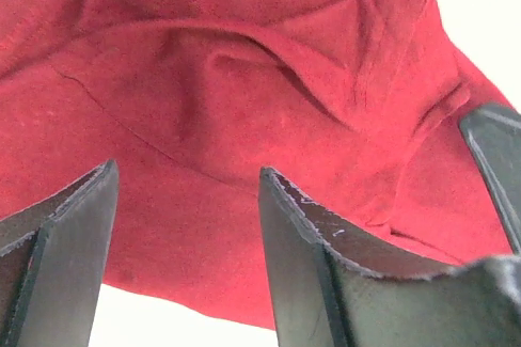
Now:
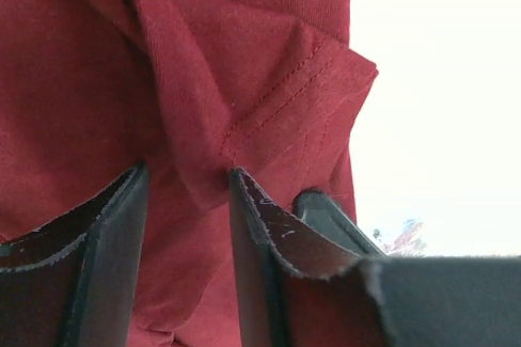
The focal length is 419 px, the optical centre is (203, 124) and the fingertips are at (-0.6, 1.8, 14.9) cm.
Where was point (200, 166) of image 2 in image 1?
[346, 108]
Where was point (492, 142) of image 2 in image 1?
out of view
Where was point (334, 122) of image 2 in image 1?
[423, 37]
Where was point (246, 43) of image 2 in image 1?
[333, 27]
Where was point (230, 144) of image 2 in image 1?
[359, 87]
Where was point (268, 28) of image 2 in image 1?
[341, 10]
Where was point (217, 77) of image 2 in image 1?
[327, 55]
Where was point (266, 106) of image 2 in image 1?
[368, 54]
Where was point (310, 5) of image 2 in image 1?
out of view
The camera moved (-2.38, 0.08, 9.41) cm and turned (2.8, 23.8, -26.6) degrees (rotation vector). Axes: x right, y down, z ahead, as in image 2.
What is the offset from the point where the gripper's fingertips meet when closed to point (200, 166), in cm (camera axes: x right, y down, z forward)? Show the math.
Match in image 1: (346, 108)
Lens distortion: small
Without the rotation = (346, 108) rotated by (-2.8, -23.8, 26.6) degrees = (161, 152)
Disparity in x = 161 − 200 = -39 px
Pixels from centre = 161 − 203 = -42 px
Depth = (focal length × move right − pixels from centre × move ahead) / disparity = (419 × (-2.38) − (-42) × 9.41) / (-39) = (-997.22 − (-395.22)) / (-39) = -602 / (-39) = 15.4 cm
Right of the camera = (x − centre x) × depth / focal length = (200 − 203) × 15.4 / 419 = -0.1 cm
Down from the camera = (y − centre y) × depth / focal length = (166 − 124) × 15.4 / 419 = 1.5 cm
From the fingertips = (right, down, depth) − fingertips = (-0.1, 1.5, 15.4) − (-0.6, 1.8, 14.9) = (0.5, -0.3, 0.5) cm
Would closing now pinch that exact spot? yes
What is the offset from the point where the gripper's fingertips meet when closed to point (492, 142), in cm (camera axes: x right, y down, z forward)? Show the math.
Match in image 1: out of view, so can't triangulate
Depth by eye ≈ 27.3 cm
Right of the camera ≈ 19.1 cm
Down from the camera ≈ 1.2 cm
From the fingertips = (right, down, depth) − fingertips = (19.1, 1.2, 27.3) − (-0.6, 1.8, 14.9) = (19.7, -0.6, 12.4) cm
Would closing now pinch that exact spot? no
